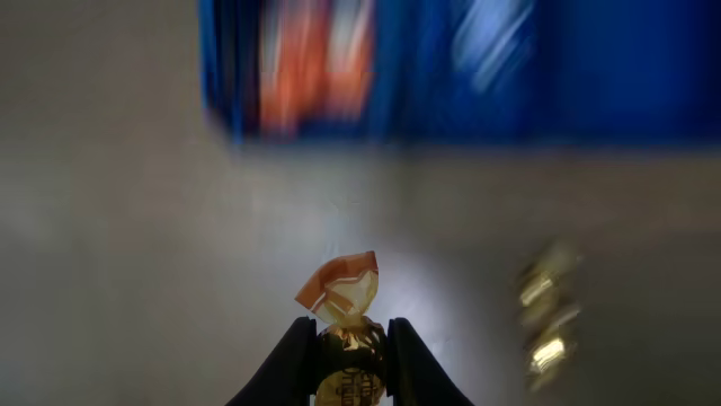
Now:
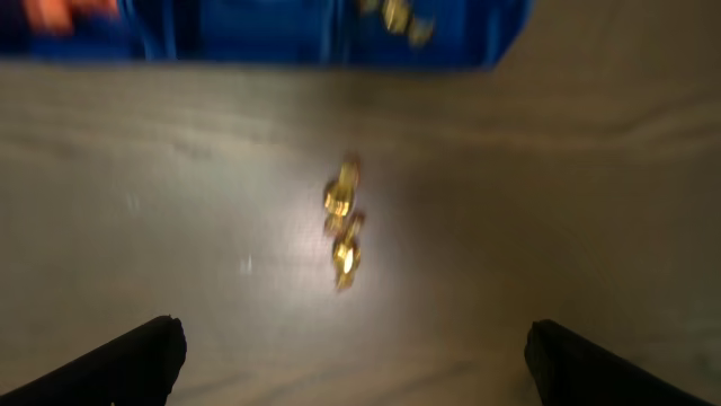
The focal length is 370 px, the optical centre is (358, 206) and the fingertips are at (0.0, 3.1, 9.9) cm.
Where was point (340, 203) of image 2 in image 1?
[541, 295]
